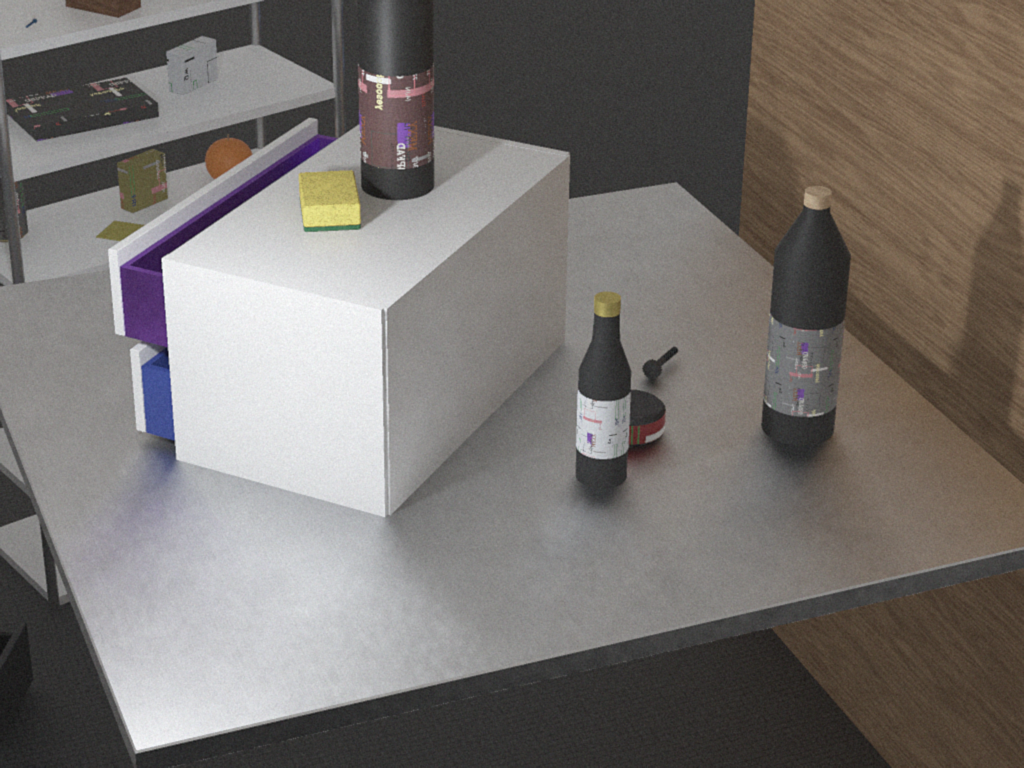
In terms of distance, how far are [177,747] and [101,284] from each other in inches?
39.89

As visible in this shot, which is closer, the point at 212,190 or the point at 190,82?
the point at 212,190

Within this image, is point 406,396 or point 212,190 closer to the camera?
point 406,396

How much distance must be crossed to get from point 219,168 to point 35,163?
42.7cm

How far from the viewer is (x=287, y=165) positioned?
9.028 ft

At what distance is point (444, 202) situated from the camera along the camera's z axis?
2.551 meters

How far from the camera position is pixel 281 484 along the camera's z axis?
2.477 meters

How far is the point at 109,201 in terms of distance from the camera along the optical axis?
3.527 metres

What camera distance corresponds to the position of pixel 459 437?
2.562m

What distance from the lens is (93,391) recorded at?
2.674m

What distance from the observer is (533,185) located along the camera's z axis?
102.27 inches

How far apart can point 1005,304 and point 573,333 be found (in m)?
0.551

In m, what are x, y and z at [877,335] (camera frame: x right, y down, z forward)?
(0.509, -0.068, 3.011)

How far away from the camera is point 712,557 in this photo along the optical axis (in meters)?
2.365

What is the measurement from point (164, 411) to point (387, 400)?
0.323 m

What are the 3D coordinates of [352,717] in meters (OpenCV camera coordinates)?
(-0.158, 0.330, 2.141)

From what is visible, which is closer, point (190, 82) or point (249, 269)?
point (249, 269)
